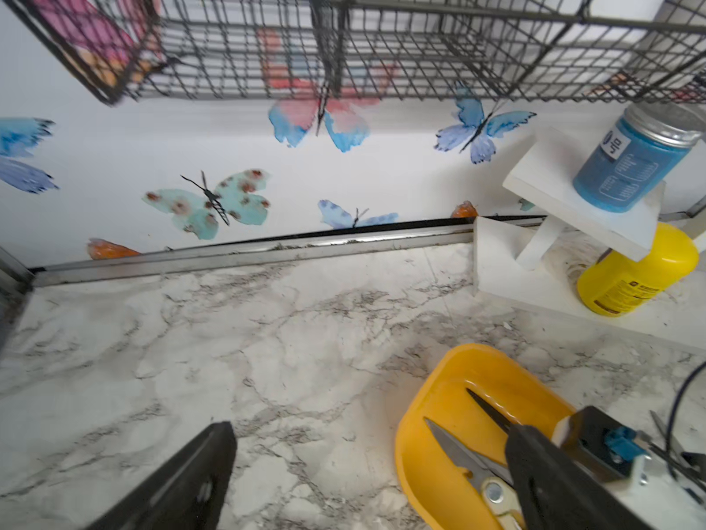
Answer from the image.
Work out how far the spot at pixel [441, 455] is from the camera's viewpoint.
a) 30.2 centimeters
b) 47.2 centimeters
a
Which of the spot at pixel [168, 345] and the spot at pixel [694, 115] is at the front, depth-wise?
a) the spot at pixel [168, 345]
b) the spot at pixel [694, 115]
b
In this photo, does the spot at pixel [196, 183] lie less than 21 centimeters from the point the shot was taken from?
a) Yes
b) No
b
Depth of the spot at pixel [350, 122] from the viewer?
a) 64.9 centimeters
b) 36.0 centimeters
b
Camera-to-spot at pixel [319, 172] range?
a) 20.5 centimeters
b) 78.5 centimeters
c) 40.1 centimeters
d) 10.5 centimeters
c
